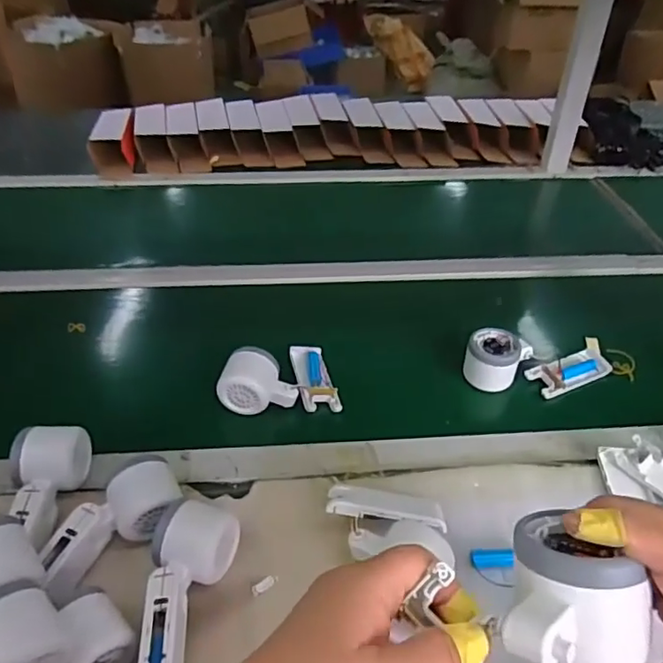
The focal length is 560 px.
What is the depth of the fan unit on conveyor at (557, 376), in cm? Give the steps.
Edge pixels: (464, 357), (611, 372)
Real span ≈ 17.6 cm
Span in the image = √((611 − 464)² + (372 − 357)²) = 148 px
Distance = focal length × real span ÷ span in the image = 560 × 17.6 ÷ 148 = 66.6 cm
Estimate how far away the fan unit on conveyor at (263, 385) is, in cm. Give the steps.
Edge pixels: (216, 393), (338, 390)
Real span ≈ 13.9 cm
Span in the image = √((338 − 216)² + (393 − 390)²) = 122 px
Distance = focal length × real span ÷ span in the image = 560 × 13.9 ÷ 122 = 63.8 cm
